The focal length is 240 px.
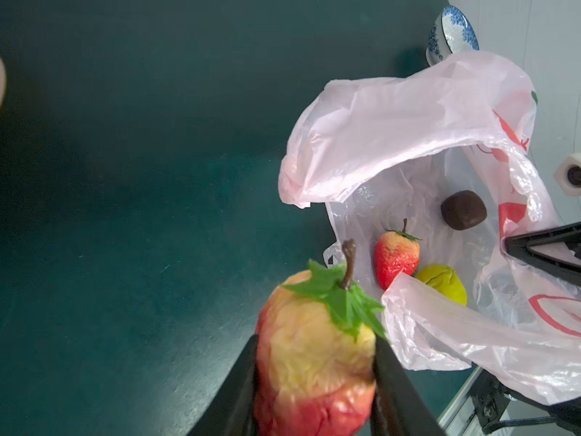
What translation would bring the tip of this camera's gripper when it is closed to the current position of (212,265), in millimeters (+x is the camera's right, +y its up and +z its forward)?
(-83, 6, 153)

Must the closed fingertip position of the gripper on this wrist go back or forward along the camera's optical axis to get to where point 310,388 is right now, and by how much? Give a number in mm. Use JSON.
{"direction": "back", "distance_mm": 28}

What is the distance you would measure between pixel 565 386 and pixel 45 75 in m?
0.451

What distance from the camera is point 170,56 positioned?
0.259 meters

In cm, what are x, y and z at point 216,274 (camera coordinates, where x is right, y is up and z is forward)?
(-7.1, -5.1, 24.8)

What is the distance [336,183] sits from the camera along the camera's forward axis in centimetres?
14.7

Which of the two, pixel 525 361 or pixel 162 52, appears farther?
pixel 162 52

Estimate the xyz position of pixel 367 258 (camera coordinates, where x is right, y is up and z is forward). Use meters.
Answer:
(0.105, -0.051, 0.323)

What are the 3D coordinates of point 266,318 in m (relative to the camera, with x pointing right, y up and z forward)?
(-0.008, -0.031, 0.083)

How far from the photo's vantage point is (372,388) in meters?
0.067

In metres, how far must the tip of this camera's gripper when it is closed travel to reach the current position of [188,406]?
0.192

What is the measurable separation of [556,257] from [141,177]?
1.163 feet

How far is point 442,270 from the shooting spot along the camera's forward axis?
31.8 cm

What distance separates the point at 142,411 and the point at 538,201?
1.191ft

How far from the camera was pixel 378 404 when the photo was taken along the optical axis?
0.063 meters

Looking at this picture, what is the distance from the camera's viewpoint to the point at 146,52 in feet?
0.820

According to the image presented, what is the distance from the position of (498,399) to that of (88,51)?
0.662 m

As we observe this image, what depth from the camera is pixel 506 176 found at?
0.657 ft

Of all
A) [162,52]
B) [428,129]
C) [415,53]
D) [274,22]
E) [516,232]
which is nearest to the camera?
[428,129]

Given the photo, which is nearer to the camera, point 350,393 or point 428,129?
point 350,393

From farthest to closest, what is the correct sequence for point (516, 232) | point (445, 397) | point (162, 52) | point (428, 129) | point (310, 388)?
1. point (445, 397)
2. point (162, 52)
3. point (516, 232)
4. point (428, 129)
5. point (310, 388)

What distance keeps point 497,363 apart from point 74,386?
0.312 metres

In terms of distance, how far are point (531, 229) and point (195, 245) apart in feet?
0.987

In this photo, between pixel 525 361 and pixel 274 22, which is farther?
pixel 274 22

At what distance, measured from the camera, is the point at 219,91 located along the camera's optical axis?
0.275m

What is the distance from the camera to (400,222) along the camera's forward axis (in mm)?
361

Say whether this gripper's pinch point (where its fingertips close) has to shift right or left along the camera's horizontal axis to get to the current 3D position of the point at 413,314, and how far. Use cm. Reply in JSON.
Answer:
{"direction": "right", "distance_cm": 9.6}
